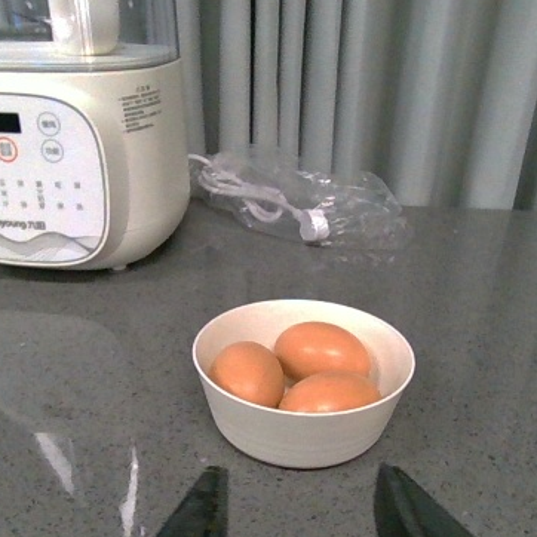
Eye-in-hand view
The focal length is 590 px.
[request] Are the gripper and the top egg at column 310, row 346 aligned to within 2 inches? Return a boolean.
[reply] false
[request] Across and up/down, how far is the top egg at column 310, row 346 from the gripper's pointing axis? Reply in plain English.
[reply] To center the top egg at column 310, row 346 on the tool axis, the gripper moves 1.2 inches right and 3.9 inches down.
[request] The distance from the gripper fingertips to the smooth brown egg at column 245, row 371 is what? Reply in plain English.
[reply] The gap is 8.3 inches.
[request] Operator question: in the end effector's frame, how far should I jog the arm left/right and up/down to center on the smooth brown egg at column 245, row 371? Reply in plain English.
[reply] The gripper should go 0.3 inches left and 3.8 inches down.
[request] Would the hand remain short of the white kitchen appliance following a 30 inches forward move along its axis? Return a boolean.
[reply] false
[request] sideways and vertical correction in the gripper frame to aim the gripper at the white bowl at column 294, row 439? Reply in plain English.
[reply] In the tool frame, pointing the fingers straight at the white bowl at column 294, row 439 calls for a shift of 0.7 inches right and 4.3 inches down.
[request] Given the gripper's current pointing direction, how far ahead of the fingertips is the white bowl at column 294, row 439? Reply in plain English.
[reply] Around 5.9 inches forward.
